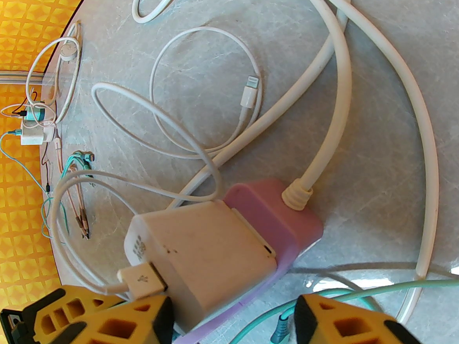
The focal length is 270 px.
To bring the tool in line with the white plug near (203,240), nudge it left.
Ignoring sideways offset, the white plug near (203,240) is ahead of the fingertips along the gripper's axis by 2.3 cm.
